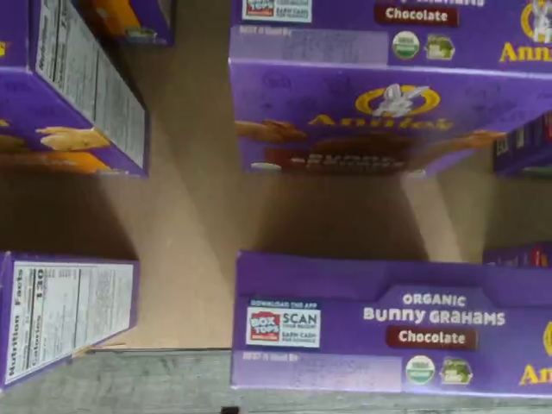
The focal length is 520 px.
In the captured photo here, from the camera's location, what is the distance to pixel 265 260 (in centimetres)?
17.8

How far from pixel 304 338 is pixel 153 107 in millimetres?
263

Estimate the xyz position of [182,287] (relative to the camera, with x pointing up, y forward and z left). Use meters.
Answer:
(-0.051, 0.374, 0.073)

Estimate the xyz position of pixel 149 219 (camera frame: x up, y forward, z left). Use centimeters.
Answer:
(-0.2, 37.6, 9.7)

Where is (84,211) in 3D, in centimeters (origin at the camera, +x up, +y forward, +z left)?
(0.3, 37.4, 14.3)

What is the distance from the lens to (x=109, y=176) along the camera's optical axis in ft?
1.232

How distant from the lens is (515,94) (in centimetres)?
21.3

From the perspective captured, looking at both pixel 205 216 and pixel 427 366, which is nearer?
pixel 427 366

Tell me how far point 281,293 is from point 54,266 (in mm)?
101

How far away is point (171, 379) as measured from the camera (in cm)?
43.4

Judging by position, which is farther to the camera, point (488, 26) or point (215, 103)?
point (215, 103)

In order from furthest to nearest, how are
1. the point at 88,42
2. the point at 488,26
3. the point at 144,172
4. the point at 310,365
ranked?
1. the point at 144,172
2. the point at 88,42
3. the point at 488,26
4. the point at 310,365

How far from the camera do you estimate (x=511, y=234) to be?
1.283ft

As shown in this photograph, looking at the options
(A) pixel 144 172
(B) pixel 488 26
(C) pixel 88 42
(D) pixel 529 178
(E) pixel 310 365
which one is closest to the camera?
(E) pixel 310 365

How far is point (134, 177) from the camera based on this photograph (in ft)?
1.238

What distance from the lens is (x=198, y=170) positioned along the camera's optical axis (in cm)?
38.1

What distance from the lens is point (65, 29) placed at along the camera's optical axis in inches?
8.31

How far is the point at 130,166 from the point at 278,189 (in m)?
0.106

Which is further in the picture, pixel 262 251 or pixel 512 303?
pixel 262 251

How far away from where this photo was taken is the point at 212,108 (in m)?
0.386

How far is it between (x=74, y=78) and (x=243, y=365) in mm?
143

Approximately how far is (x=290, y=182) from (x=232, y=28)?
20.1 cm

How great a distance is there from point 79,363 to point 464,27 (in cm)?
38.5
